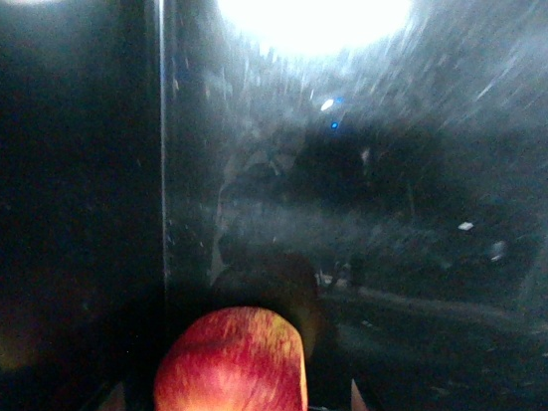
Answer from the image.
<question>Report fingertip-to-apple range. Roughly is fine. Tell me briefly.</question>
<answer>16 millimetres.</answer>
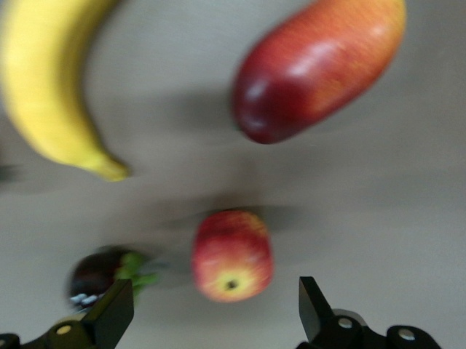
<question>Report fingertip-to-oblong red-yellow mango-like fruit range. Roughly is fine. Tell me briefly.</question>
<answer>134 millimetres.</answer>
